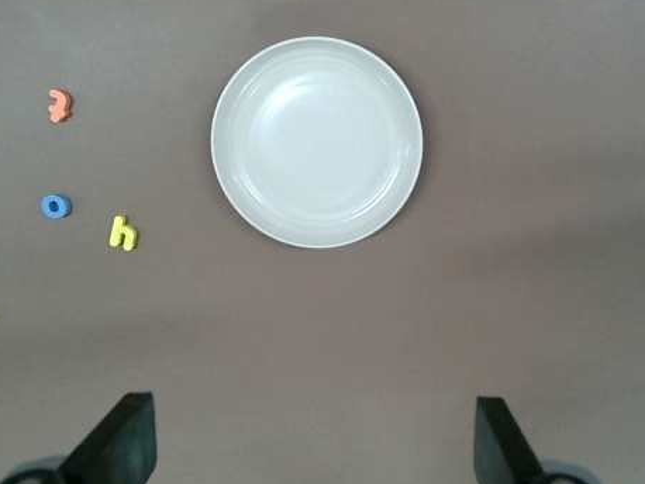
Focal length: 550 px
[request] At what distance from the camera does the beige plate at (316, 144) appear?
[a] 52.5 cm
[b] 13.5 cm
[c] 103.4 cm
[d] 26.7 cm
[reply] a
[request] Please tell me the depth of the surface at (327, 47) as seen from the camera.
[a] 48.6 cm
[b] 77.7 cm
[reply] a
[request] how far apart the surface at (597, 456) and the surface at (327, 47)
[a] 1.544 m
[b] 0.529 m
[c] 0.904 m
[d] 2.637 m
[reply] b
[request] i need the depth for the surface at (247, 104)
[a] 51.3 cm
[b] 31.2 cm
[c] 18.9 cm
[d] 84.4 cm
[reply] a
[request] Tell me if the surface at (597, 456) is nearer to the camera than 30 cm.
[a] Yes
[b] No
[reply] b
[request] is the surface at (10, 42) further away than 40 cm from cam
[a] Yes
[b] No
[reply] a
